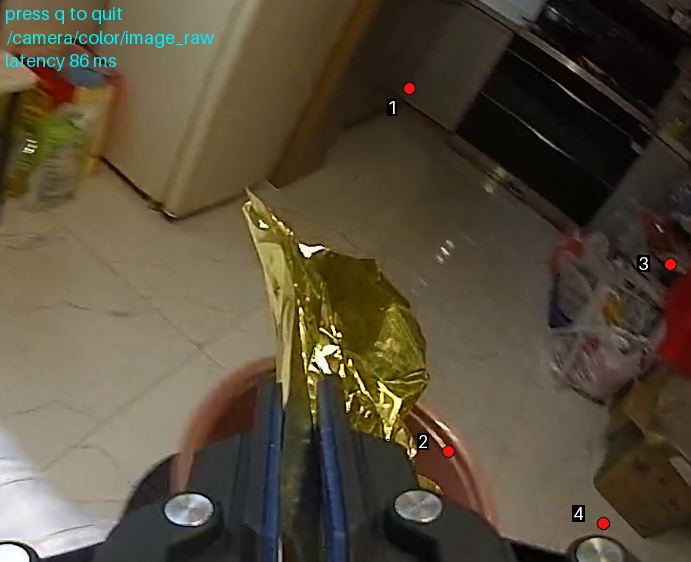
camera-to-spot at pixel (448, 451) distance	0.49 meters
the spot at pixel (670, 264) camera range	2.29 meters
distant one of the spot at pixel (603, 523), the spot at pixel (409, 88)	The spot at pixel (409, 88)
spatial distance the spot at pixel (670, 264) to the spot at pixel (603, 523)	1.24 meters
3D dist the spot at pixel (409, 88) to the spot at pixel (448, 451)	2.93 meters
